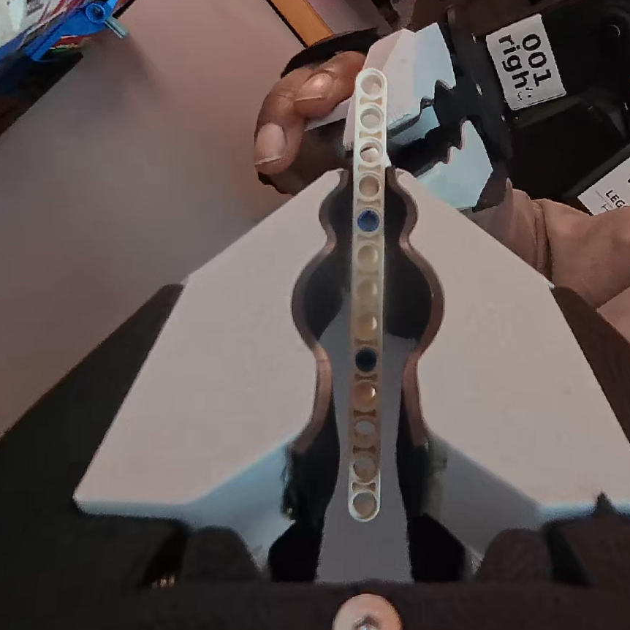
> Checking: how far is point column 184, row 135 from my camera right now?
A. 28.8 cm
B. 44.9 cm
A
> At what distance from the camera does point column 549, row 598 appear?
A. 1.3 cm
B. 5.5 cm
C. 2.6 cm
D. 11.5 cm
B
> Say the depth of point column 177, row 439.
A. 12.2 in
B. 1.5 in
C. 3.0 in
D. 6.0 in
C
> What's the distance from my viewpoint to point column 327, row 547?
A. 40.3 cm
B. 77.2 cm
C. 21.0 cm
C
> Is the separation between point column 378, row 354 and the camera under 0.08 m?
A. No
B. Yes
A
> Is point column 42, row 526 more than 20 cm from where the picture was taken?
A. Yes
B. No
B
